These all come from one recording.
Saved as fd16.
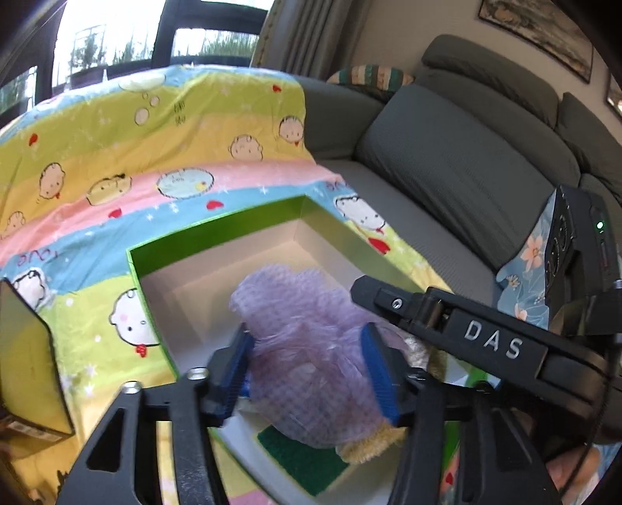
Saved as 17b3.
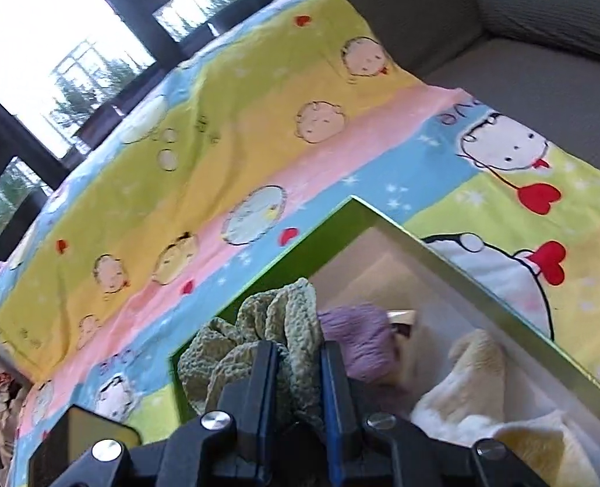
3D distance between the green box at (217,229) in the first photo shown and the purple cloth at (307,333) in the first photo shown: 14.0 cm.
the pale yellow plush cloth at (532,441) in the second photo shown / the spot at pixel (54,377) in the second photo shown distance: 75.3 cm.
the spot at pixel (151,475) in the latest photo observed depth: 6.0 cm.
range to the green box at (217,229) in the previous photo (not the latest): 21.1 cm.
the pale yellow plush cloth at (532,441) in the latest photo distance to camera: 10.3 cm.
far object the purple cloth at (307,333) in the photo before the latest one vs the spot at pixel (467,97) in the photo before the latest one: The spot at pixel (467,97) in the photo before the latest one.
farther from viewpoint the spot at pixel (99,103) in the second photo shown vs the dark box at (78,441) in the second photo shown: The spot at pixel (99,103) in the second photo shown.
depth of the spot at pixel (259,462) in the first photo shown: 13.6 cm.
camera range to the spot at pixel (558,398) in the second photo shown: 14.4 cm.
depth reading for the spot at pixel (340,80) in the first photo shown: 70.9 cm.
